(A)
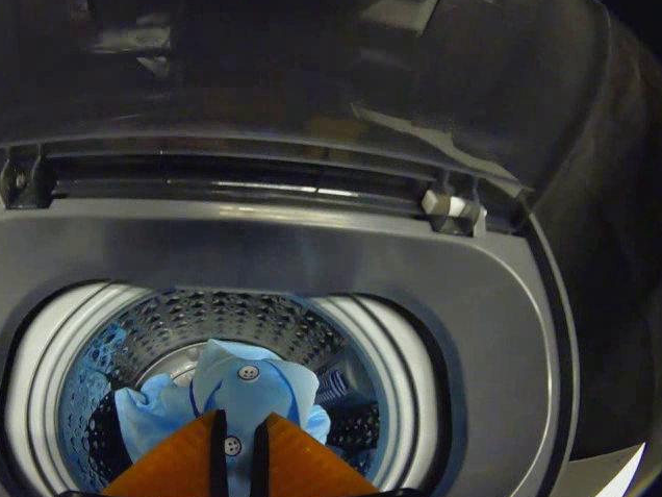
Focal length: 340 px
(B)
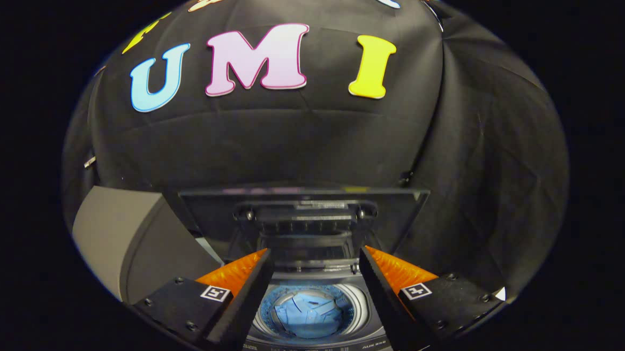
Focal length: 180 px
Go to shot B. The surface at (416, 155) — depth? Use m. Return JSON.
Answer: {"answer_m": 0.747}
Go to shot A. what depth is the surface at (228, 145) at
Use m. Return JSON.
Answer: {"answer_m": 0.150}
